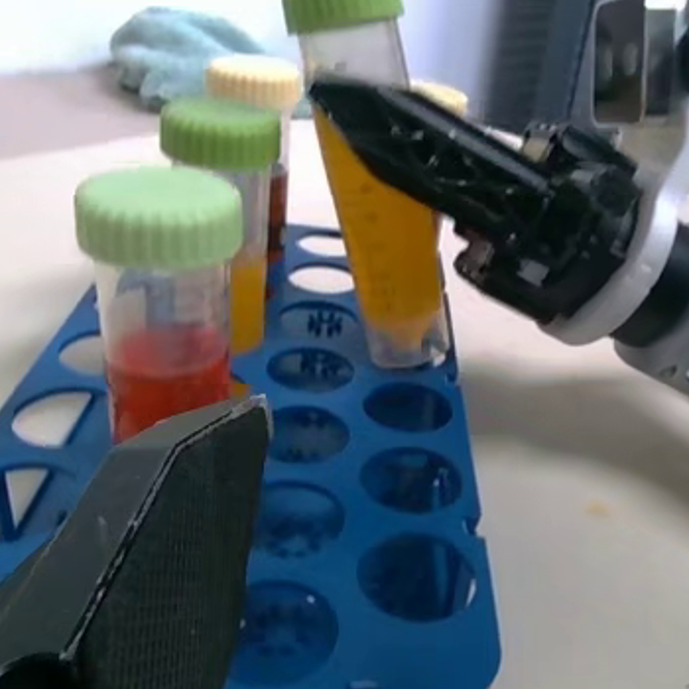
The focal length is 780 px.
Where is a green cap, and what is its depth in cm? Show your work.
Position in the image: (160, 219)
Opposite edges: (75, 218), (241, 218)
Size in the image = 241 - 75 = 166 px
Real size: about 3.3 cm
Distance from the camera = focal length * real size / size in the image = 780 * 3.3 / 166 = 15.5 cm
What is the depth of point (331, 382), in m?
0.253
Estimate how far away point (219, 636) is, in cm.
8.1
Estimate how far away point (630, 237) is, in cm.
24.4
